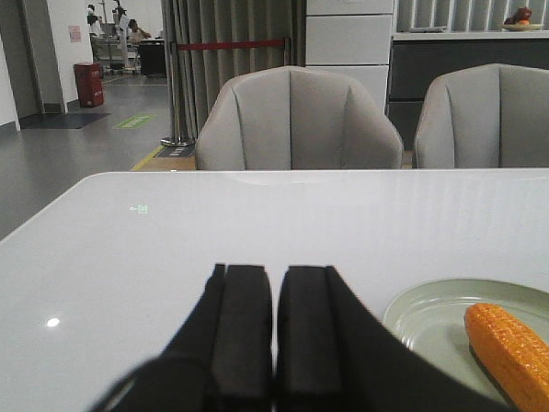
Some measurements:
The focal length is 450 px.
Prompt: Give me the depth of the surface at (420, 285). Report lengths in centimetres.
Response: 43.4 centimetres

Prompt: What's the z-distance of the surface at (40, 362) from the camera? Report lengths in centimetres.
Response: 39.1 centimetres

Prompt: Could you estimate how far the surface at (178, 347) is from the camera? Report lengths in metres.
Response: 0.083 metres

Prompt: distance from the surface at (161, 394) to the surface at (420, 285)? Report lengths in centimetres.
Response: 40.3 centimetres

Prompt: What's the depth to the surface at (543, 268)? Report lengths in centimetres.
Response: 51.9 centimetres

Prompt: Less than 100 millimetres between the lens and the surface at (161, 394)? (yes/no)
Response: yes

